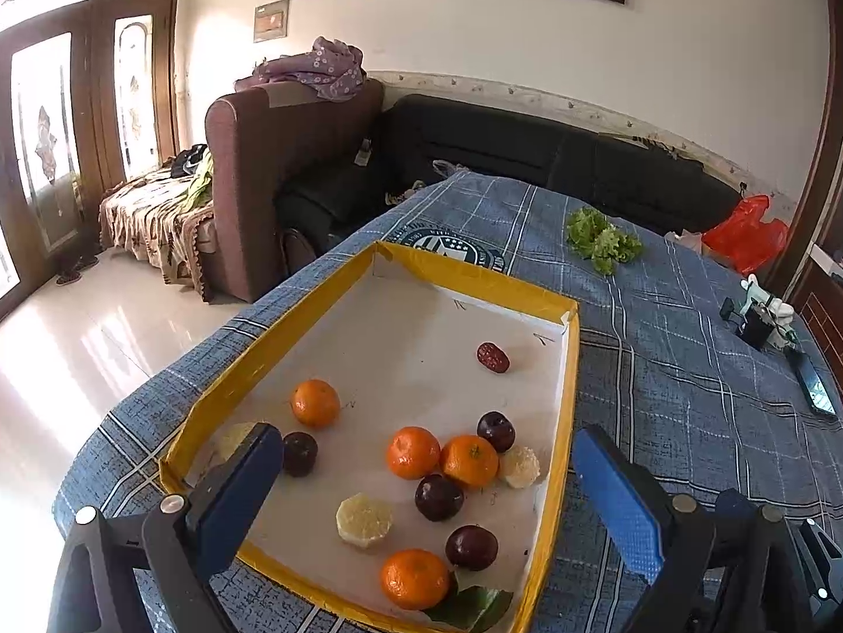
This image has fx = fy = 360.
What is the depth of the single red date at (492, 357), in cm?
31.3
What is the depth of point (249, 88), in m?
0.966
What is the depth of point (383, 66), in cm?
156.8
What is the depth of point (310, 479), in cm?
20.9
